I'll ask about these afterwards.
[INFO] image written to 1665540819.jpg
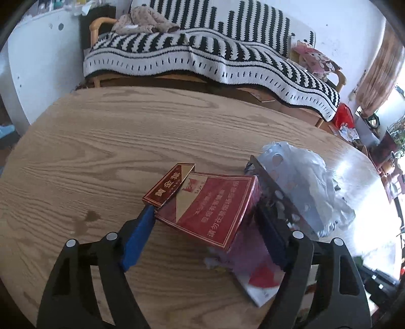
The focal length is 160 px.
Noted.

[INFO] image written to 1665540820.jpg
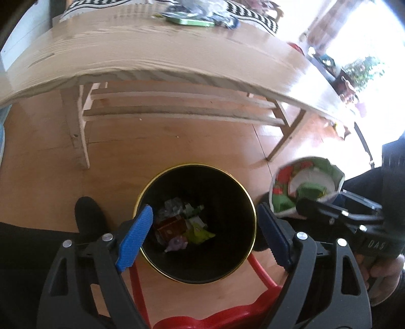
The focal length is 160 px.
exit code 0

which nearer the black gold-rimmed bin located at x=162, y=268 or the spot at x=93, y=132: The black gold-rimmed bin located at x=162, y=268.
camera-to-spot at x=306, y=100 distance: 22.8 centimeters.
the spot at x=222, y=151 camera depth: 66.0 centimeters.
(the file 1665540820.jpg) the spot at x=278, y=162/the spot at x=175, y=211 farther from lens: The spot at x=278, y=162.
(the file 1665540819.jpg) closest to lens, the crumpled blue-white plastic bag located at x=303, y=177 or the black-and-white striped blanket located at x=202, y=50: The crumpled blue-white plastic bag.
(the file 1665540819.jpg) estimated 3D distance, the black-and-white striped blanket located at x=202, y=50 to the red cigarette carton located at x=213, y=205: 73.3 centimeters.
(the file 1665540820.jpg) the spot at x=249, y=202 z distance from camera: 31.1 centimeters.
